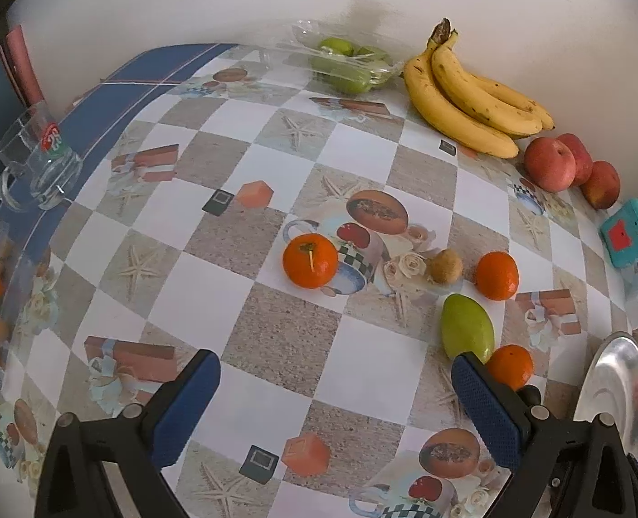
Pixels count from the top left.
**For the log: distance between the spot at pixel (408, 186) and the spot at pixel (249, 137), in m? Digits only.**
0.161

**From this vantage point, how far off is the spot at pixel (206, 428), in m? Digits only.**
0.148

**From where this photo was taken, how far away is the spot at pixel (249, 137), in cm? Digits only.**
25.3

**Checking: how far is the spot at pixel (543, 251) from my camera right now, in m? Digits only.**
0.222

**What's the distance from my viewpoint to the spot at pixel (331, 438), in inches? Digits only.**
6.0

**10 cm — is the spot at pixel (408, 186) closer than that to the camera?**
Nope.

